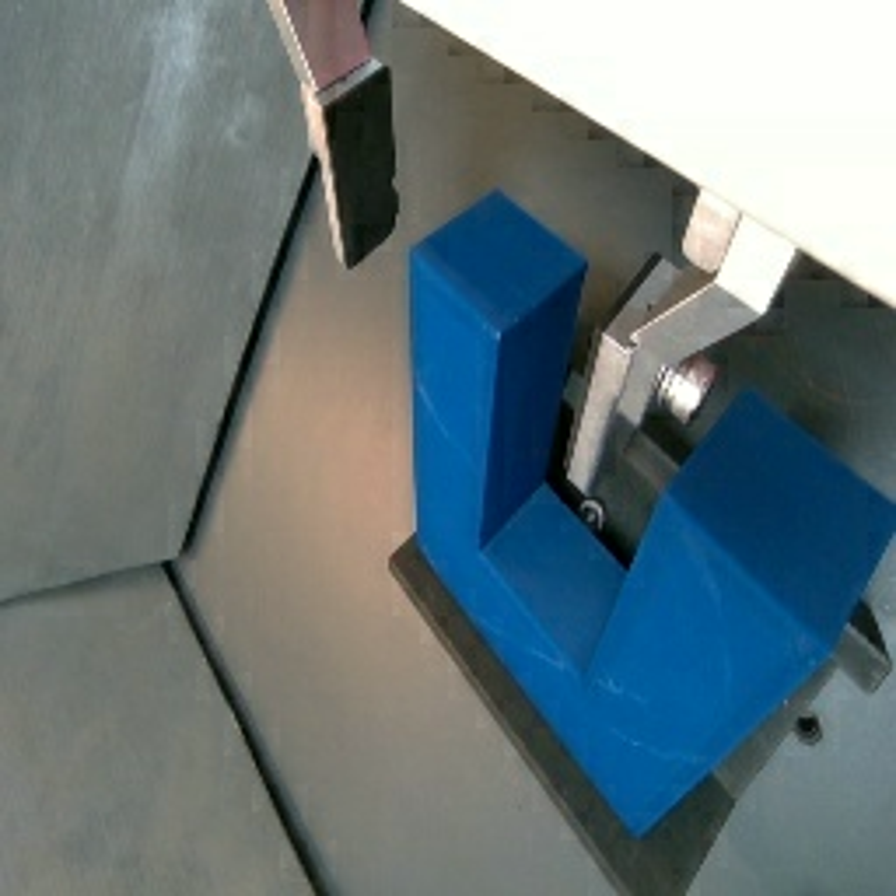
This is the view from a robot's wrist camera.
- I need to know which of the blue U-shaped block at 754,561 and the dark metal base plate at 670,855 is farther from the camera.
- The dark metal base plate.
